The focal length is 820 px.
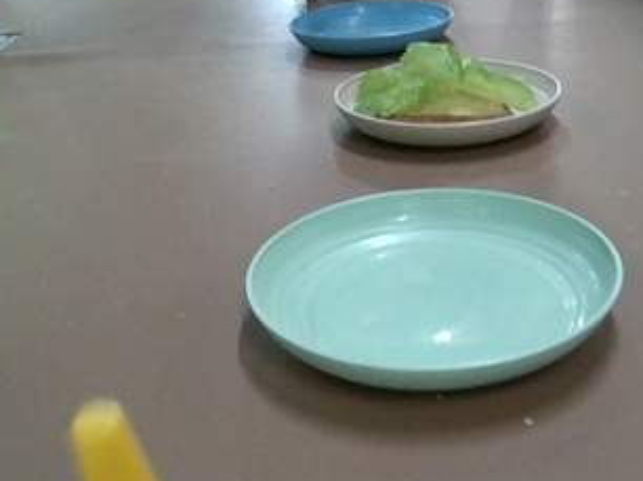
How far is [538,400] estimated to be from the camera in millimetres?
360

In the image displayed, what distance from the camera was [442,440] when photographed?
13.49 inches

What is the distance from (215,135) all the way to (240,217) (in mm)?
182

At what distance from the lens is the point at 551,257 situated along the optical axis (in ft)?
1.498

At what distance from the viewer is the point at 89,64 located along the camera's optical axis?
1.015m

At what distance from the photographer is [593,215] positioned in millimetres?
530

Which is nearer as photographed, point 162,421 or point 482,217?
point 162,421

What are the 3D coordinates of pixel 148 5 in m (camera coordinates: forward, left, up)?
(1.335, 0.268, 0.366)

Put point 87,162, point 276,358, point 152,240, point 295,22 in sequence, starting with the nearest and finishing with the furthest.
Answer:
point 276,358, point 152,240, point 87,162, point 295,22

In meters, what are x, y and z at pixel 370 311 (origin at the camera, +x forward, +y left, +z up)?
(0.431, -0.027, -0.039)

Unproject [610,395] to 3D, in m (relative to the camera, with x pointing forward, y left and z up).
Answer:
(0.358, -0.132, -0.071)

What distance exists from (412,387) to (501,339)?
0.065 m

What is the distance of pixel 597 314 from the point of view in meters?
0.369

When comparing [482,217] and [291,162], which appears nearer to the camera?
[482,217]

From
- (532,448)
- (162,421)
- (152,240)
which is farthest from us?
(152,240)

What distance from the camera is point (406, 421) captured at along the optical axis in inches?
14.00

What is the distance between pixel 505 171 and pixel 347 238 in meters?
0.173

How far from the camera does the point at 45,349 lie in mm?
442

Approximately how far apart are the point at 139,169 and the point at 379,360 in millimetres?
357

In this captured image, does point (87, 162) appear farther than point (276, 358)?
Yes

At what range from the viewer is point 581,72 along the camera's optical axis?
0.826m

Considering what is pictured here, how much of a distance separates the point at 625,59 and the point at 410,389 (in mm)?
621

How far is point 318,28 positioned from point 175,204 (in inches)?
19.35
